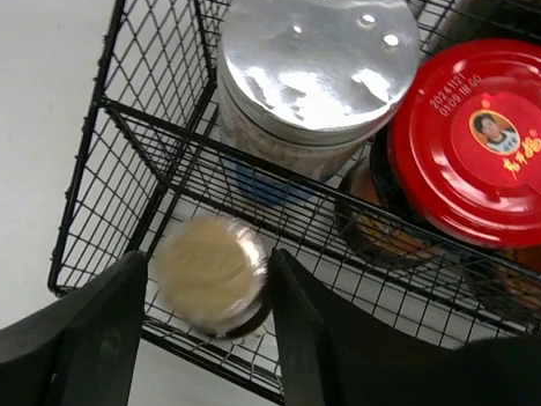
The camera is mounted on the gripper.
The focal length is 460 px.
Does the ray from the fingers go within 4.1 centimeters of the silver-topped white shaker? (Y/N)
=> N
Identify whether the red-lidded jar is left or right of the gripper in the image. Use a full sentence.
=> To line up with the red-lidded jar, the gripper must shift right.
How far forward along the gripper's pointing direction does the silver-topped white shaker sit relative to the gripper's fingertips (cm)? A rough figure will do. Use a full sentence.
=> The forward distance from the fingertips along the gripper's axis to the silver-topped white shaker is 4 centimeters.
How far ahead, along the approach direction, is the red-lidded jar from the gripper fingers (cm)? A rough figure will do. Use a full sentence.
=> Only counting the approach direction, the red-lidded jar is forward of the fingertip plane by 2 centimeters.
